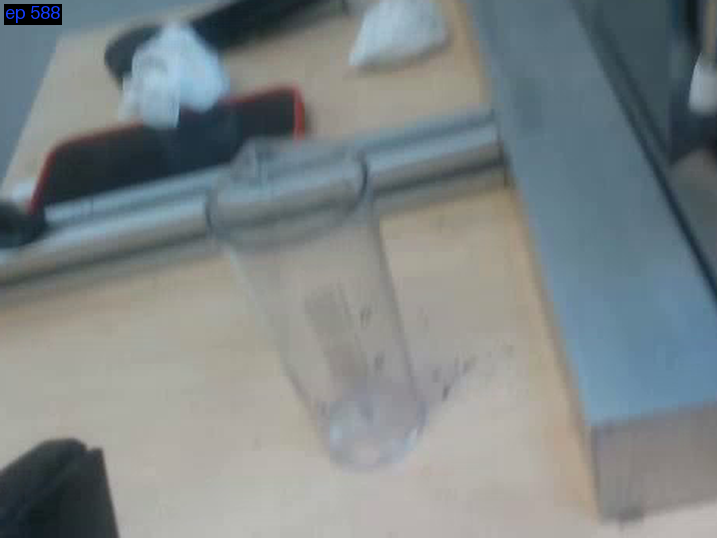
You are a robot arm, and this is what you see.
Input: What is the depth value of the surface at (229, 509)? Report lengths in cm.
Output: around 34.5 cm
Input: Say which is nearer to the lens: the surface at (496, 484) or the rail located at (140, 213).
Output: the surface at (496, 484)
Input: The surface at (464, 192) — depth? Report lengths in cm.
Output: around 44.0 cm
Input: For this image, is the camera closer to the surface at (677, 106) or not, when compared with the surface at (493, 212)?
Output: yes
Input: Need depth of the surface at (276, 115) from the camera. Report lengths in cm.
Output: around 51.0 cm
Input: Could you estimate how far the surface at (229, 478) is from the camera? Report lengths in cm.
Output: around 35.6 cm
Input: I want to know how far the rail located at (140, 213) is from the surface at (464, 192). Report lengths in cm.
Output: around 15.3 cm
